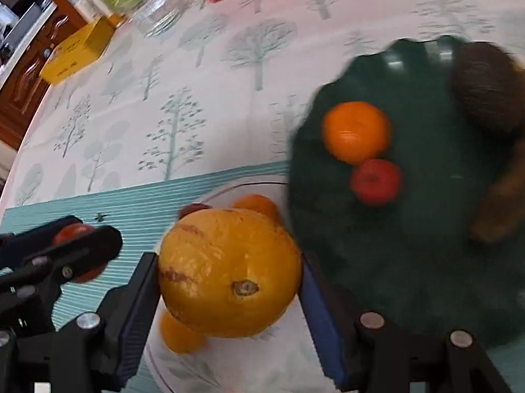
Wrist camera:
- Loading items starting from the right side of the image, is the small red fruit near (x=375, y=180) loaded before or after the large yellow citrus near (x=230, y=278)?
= before
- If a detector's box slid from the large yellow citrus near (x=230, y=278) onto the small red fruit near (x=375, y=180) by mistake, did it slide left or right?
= right
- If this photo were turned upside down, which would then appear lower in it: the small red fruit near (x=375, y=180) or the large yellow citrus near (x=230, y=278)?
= the small red fruit
